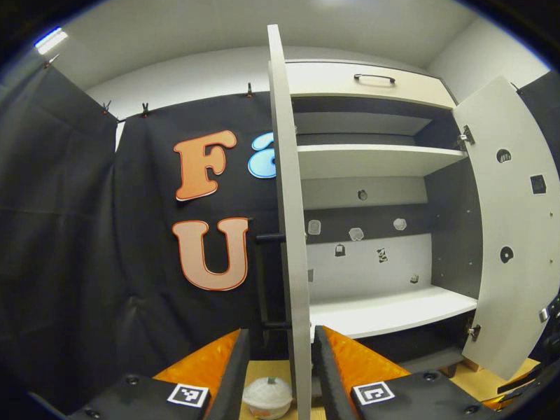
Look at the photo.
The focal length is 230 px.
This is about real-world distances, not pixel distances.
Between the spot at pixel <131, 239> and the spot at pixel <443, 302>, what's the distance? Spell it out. One hundred eleven centimetres
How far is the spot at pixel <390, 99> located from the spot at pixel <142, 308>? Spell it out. One hundred nineteen centimetres
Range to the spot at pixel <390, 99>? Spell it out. Forty-eight centimetres
